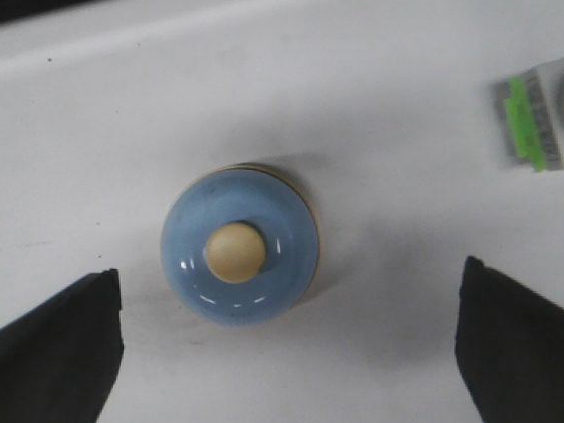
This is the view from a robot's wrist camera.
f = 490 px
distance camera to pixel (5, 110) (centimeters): 20.9
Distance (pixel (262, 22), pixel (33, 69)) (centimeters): 9.9
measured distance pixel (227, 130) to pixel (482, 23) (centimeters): 11.9
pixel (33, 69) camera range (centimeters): 21.0
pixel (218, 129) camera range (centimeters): 21.0
